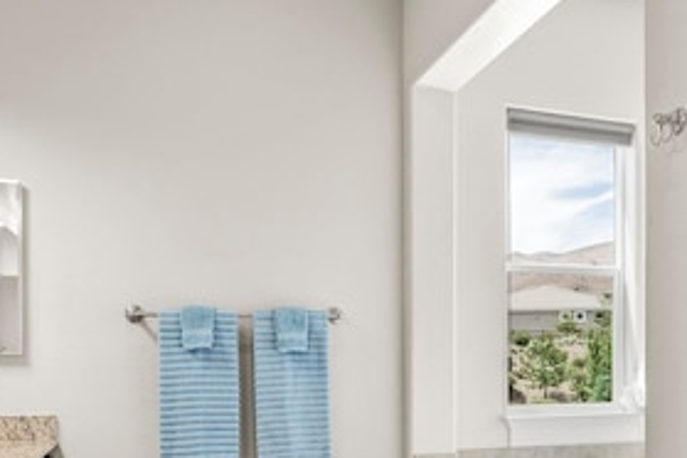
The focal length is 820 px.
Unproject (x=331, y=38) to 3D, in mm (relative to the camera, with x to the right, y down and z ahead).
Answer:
(-29, -820, 3793)

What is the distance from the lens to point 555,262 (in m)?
3.73

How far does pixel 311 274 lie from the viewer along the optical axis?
364 centimetres

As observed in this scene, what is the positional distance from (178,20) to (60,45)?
46 cm

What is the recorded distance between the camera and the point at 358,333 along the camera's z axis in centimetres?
365

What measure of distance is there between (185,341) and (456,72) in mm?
1538

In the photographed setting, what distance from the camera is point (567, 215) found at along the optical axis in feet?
12.4

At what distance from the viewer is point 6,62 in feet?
11.5

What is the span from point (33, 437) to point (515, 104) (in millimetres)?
2422

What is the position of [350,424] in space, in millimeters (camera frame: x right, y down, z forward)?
(34, 862, 3574)

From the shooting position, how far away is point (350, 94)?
12.4 ft

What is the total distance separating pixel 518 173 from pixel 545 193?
6.2 inches

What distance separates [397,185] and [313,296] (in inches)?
24.9

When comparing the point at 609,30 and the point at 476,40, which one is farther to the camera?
the point at 609,30

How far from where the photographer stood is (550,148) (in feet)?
12.6

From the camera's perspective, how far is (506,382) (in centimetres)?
355

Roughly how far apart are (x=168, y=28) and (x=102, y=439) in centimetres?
168

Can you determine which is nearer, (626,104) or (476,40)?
(476,40)

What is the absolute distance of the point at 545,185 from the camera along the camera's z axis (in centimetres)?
379

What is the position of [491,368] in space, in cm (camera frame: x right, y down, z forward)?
(65, 61, 353)
